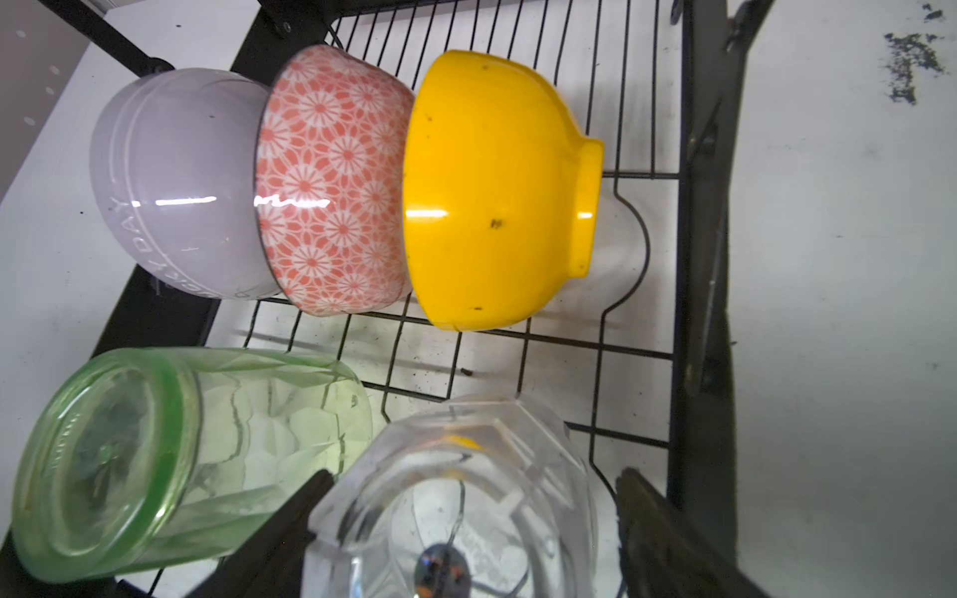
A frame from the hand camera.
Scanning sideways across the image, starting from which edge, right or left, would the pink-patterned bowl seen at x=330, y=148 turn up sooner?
Left
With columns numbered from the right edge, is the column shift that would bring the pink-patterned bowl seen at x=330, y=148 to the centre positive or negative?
Negative
